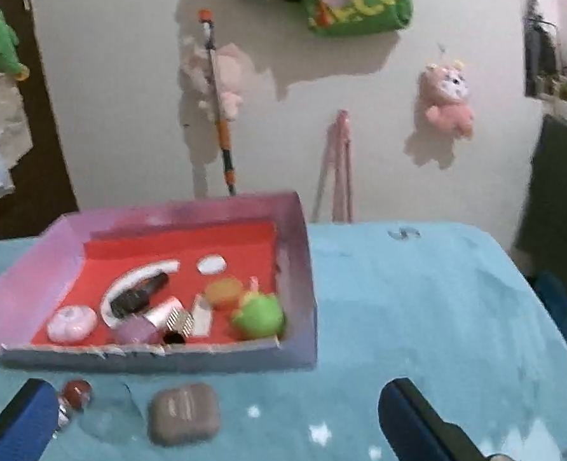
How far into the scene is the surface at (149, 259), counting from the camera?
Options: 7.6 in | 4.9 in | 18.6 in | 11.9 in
18.6 in

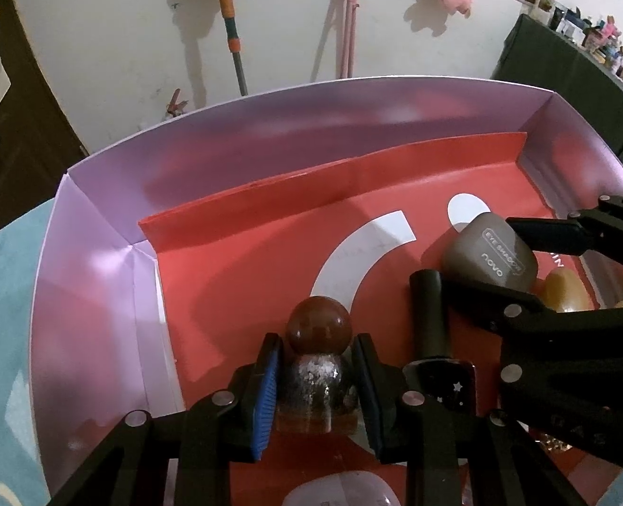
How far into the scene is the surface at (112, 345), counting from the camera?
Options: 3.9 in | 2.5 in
3.9 in

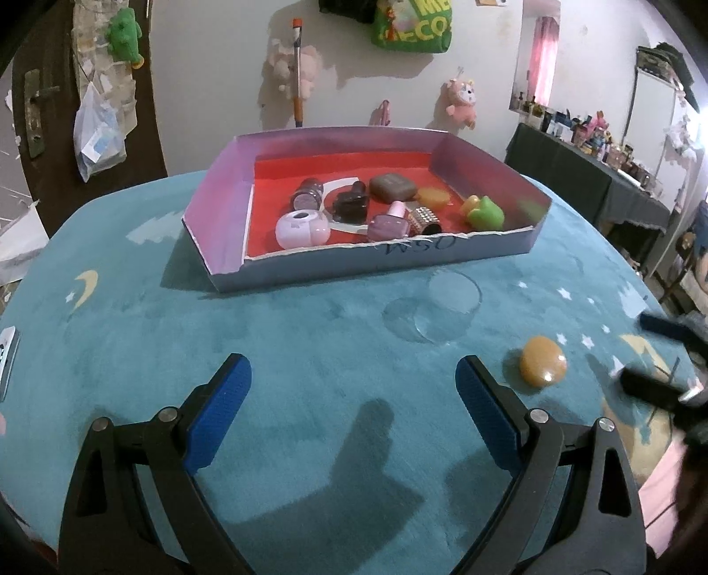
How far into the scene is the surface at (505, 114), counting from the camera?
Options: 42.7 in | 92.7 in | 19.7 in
42.7 in

